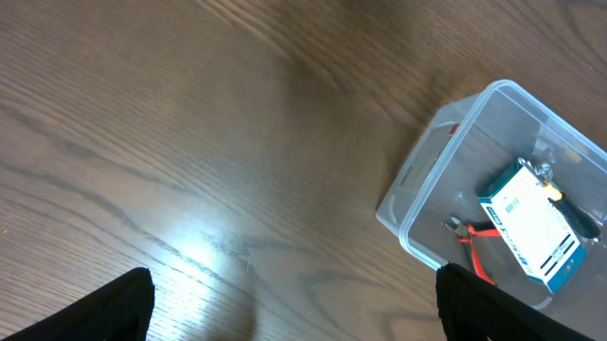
In this image, the container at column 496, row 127 sits on the gripper's right.
The forward distance from the fingertips along the approach axis to the container is 0.290 m.
The left-right offset of the pliers with respect to the end effector is 0.202 m to the right.
